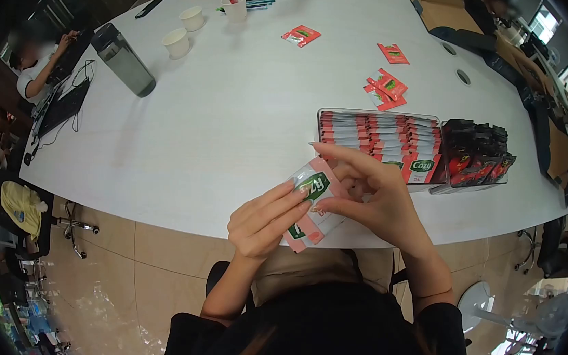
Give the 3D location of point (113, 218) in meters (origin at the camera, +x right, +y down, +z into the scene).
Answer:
(-1.146, 0.281, 1.041)

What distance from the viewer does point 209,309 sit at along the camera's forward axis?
312mm

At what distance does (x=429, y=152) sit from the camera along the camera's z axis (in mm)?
266

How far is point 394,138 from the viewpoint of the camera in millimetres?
266

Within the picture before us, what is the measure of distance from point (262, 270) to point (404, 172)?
395mm

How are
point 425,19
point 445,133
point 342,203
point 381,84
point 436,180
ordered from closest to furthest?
point 342,203 < point 445,133 < point 436,180 < point 381,84 < point 425,19

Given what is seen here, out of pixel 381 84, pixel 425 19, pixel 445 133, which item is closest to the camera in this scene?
pixel 445 133

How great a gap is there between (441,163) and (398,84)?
0.633 ft

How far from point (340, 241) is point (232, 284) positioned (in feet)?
0.584

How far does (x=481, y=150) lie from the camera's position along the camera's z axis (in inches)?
9.47

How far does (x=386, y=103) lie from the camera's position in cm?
35.4

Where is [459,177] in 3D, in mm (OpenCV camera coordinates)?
(301, 1, 266)

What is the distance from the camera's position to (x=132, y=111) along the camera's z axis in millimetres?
367

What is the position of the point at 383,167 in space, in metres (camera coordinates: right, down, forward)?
(0.090, -0.009, 0.174)

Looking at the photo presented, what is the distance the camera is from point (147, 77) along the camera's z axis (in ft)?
1.204

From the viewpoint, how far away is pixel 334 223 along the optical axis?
0.717 feet

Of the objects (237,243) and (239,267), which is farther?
(239,267)

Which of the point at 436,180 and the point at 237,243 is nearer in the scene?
the point at 237,243

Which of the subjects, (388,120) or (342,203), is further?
(388,120)

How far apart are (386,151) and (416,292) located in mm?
253

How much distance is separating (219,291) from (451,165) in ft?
1.450

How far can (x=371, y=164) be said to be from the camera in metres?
0.180

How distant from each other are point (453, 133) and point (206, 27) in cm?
64.3
